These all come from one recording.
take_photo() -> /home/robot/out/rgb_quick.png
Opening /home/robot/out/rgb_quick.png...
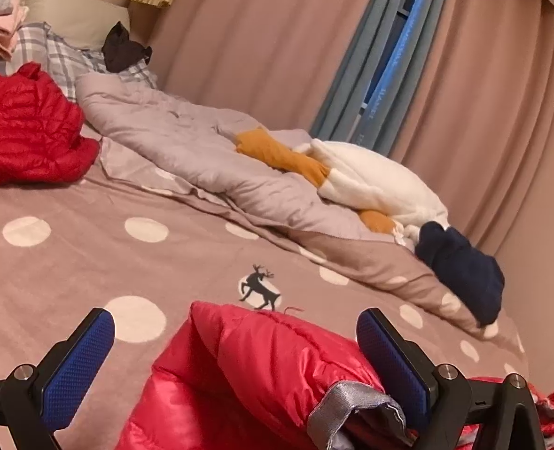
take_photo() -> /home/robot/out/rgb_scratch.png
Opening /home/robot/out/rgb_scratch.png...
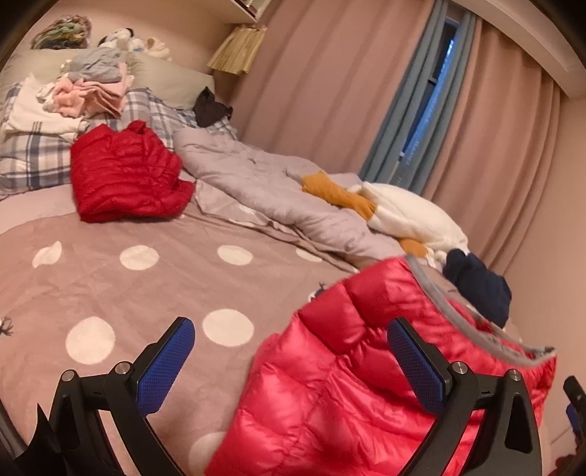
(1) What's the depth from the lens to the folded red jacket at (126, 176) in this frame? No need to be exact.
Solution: 385 millimeters
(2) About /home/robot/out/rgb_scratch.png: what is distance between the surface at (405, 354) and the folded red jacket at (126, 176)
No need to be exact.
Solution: 538 millimeters
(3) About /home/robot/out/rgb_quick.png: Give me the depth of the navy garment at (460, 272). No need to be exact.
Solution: 606 millimeters
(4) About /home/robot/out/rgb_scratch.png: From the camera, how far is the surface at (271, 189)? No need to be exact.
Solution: 739 millimeters
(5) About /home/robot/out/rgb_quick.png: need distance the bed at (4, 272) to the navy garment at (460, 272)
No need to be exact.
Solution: 848 millimeters
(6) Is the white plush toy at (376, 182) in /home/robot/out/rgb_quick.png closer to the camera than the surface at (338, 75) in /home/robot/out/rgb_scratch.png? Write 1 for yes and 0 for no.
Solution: 1
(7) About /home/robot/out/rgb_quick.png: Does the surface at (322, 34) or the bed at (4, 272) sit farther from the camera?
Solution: the surface at (322, 34)
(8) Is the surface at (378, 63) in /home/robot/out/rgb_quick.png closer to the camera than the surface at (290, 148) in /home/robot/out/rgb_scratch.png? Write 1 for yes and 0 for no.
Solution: 1
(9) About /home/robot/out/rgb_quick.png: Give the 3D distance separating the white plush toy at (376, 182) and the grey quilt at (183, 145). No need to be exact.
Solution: 509 millimeters
